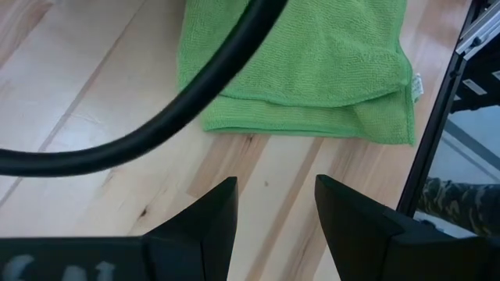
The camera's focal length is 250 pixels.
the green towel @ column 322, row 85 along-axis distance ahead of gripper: 10.9 centimeters
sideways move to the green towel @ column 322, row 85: 4.5 centimeters right
